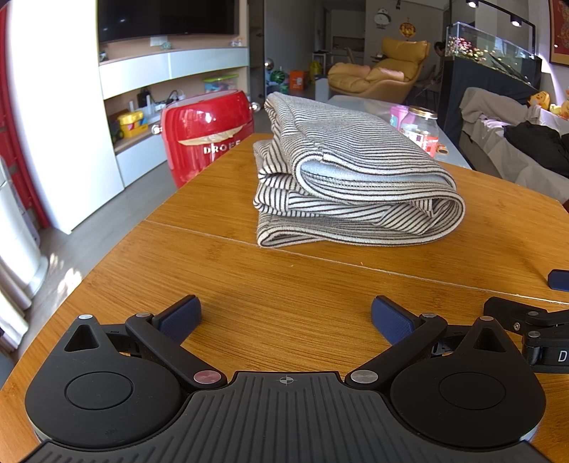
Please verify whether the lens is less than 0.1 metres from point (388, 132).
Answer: No
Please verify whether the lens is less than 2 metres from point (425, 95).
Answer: No
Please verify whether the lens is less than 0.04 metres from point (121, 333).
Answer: No
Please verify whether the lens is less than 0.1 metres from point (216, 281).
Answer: No
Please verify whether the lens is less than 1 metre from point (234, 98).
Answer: Yes
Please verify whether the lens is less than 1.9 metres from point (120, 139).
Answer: Yes
